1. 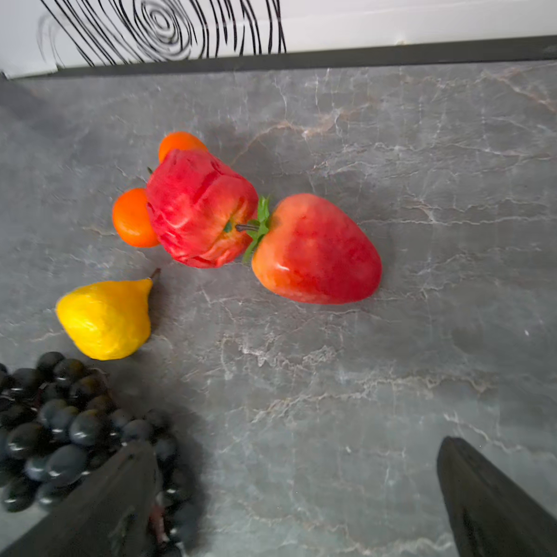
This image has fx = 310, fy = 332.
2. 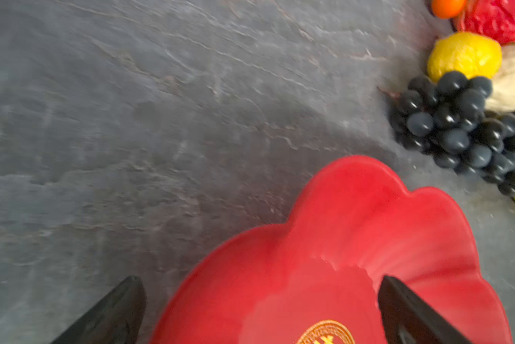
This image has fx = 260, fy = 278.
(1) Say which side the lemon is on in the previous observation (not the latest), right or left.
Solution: Left.
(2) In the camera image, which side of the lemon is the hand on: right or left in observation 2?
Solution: Left.
